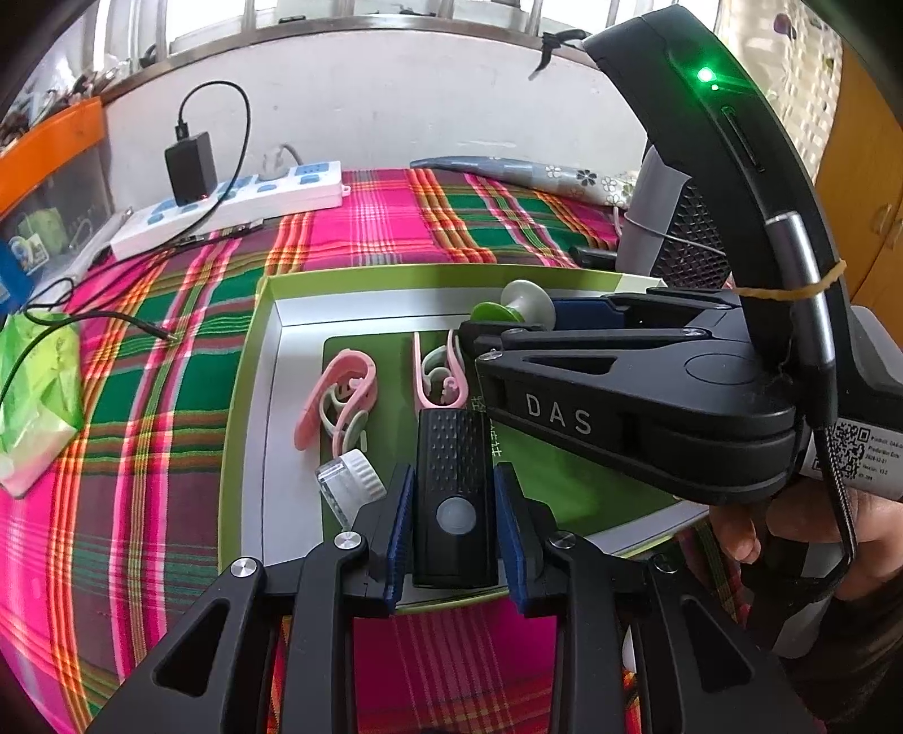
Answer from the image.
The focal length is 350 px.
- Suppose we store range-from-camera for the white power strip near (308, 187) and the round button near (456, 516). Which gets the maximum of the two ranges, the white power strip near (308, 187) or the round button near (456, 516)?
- the white power strip
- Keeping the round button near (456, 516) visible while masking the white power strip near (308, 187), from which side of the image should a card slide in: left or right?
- left
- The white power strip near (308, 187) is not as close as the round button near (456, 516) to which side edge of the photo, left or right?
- right
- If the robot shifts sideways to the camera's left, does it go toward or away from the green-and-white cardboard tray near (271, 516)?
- toward
